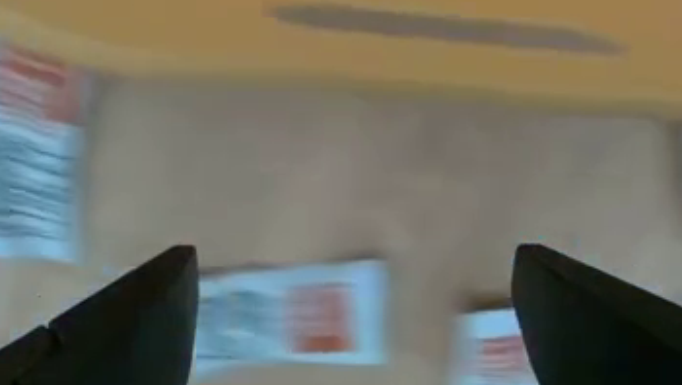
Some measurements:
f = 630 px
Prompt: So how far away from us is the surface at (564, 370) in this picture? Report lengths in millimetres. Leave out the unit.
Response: 93

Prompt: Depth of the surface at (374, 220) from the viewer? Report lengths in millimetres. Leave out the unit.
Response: 158

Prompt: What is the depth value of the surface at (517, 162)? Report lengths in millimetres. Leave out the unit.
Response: 155

